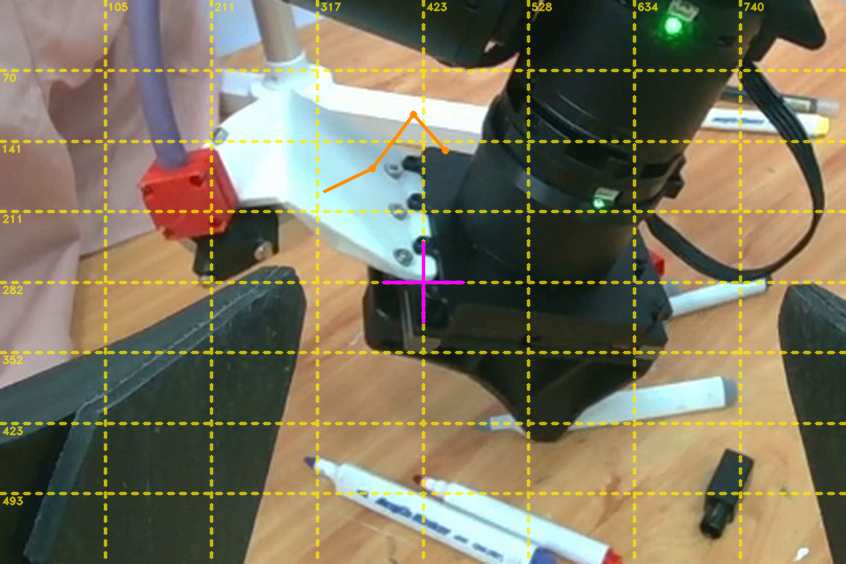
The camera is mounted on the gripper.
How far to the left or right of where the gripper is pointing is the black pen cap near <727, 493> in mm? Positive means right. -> 68
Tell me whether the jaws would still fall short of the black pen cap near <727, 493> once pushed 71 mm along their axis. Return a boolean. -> false
